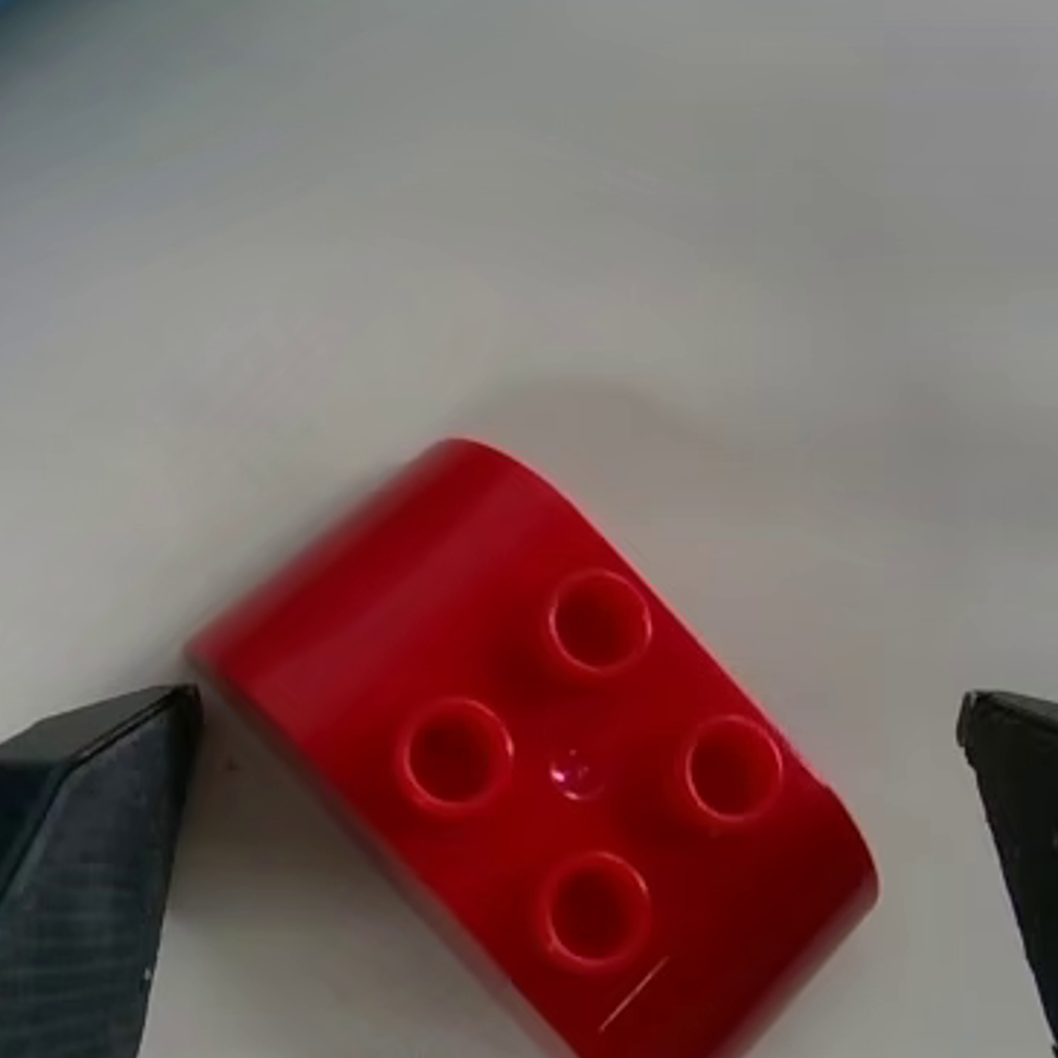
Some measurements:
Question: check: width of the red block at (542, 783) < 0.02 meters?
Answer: no

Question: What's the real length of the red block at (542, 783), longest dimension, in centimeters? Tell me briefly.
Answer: The length of the red block at (542, 783) is about 5.4 centimeters.

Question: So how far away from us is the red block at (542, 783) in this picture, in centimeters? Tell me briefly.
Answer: From the lens, the red block at (542, 783) is about 9.2 centimeters away.

